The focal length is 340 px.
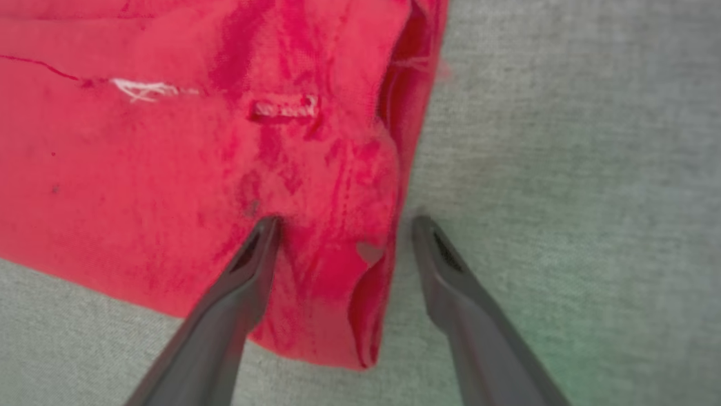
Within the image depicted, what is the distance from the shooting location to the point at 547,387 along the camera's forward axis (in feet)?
0.196

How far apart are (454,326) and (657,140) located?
0.065 metres

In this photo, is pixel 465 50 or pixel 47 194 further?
pixel 47 194

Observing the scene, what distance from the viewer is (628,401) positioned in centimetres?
9.0

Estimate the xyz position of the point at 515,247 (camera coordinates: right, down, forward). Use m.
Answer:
(0.040, 0.012, 0.090)

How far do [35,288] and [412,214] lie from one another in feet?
0.522

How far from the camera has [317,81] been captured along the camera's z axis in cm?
9.0

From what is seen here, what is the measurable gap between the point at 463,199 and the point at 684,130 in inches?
2.05

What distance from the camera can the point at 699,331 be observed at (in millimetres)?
85

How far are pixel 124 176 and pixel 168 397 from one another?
0.086 m

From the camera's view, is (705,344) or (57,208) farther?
(57,208)

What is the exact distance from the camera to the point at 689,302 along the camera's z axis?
0.084 metres

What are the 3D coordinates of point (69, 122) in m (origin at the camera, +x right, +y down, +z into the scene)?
(-0.103, -0.029, 0.112)

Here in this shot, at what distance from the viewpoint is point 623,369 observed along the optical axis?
0.089m

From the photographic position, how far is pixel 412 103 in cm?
9.0

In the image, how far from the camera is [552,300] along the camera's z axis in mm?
90

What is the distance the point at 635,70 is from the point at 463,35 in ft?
0.132

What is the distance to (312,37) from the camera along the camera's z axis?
0.087m

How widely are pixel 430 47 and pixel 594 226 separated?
2.39 inches

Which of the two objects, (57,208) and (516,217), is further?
(57,208)

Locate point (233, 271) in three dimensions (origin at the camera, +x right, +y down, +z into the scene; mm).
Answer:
(-31, 17, 81)
